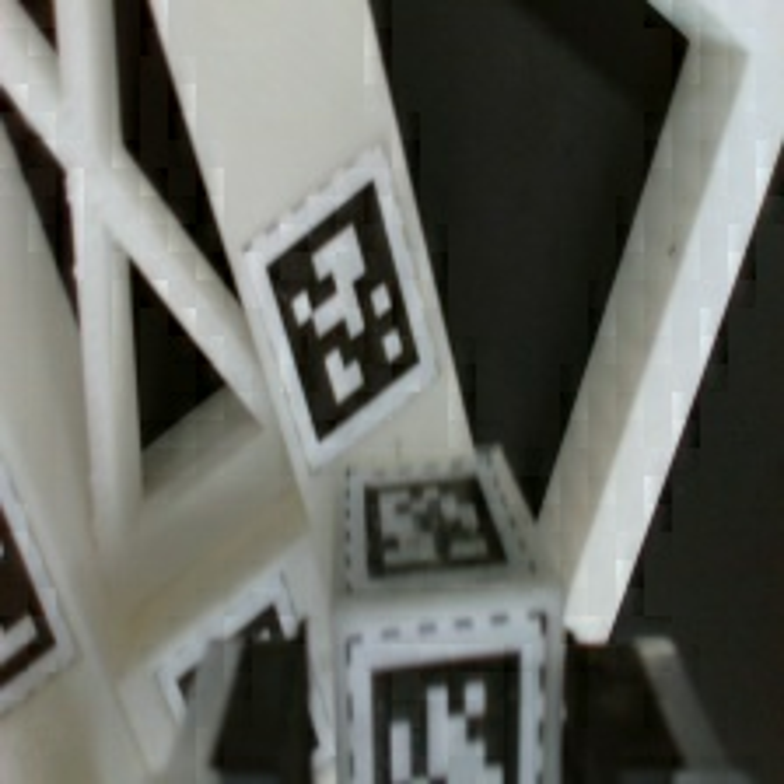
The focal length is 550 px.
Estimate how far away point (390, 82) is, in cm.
18.1
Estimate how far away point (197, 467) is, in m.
0.107
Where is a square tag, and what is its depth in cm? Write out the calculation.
Location: (341, 313)
Endpoints: (264, 328), (417, 291)
Size in the image = √((417 - 264)² + (328 - 291)²) = 157 px
True size ≈ 2.6 cm
Depth = focal length · true size / size in the image = 550 · 2.6 / 157 = 9.1 cm
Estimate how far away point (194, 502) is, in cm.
10.5
